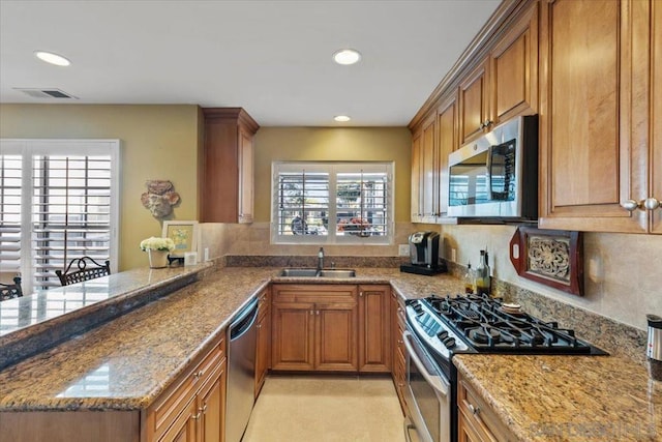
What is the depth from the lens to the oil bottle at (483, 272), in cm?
233.6
